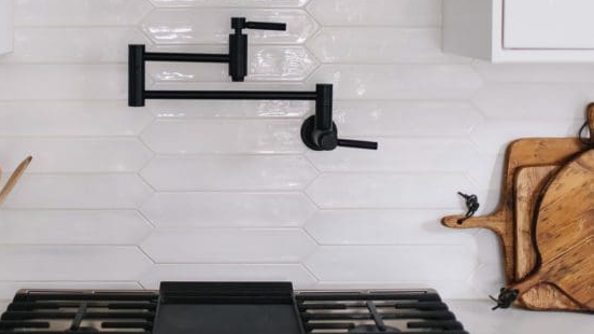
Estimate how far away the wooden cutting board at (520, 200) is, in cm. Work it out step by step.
Opposite edges: (442, 225), (589, 140)
True size ≈ 33.6 cm
Size in the image = √((589 - 442)² + (225 - 140)²) = 170 px
Focal length ≈ 1100 px
Distance from the camera = focal length · true size / size in the image = 1100 · 33.6 / 170 = 217.4 cm
